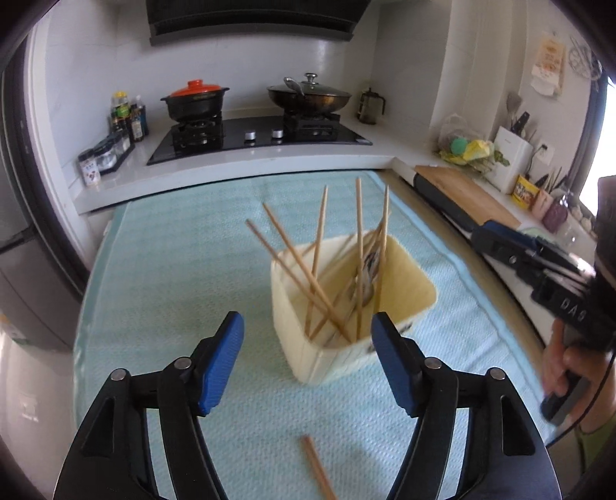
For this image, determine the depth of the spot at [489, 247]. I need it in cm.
Looks like 13 centimeters.

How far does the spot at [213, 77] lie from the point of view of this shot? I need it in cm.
Its depth is about 79 centimeters.

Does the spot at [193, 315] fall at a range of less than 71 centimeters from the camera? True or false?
true

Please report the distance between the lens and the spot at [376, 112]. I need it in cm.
101 centimeters.

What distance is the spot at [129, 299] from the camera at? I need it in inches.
About 13 inches.

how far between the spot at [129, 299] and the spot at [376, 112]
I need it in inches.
It's about 49 inches.

